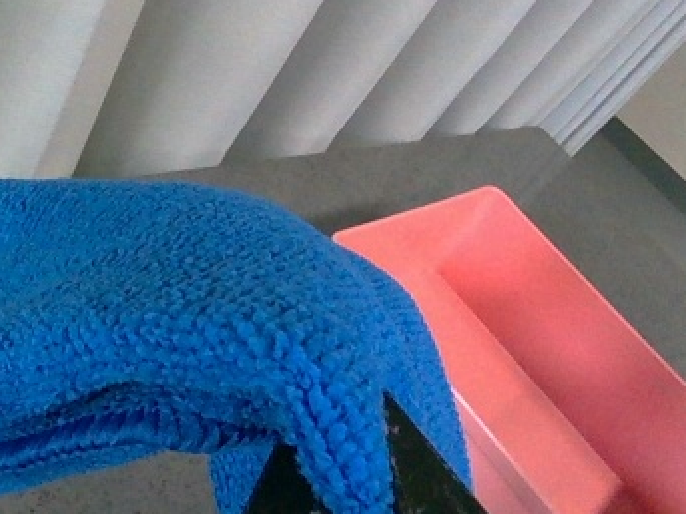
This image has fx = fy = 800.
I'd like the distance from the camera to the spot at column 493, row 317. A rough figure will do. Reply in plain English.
It's roughly 76 centimeters from the lens.

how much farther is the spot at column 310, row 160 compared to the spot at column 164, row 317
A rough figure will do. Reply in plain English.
Around 72 centimeters deeper.

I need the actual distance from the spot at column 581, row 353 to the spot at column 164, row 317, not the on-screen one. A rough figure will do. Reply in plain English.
About 67 centimeters.

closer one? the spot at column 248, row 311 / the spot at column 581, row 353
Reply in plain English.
It's the spot at column 248, row 311.

